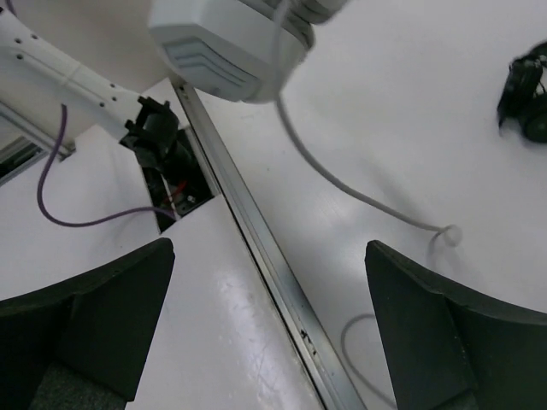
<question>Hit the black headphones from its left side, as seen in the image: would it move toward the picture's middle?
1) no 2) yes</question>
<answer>1</answer>
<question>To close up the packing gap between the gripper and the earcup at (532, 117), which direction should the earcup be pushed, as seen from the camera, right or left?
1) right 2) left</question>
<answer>2</answer>
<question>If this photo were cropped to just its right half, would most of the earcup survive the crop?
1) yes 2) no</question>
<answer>1</answer>
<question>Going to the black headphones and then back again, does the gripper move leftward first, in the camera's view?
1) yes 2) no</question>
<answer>2</answer>
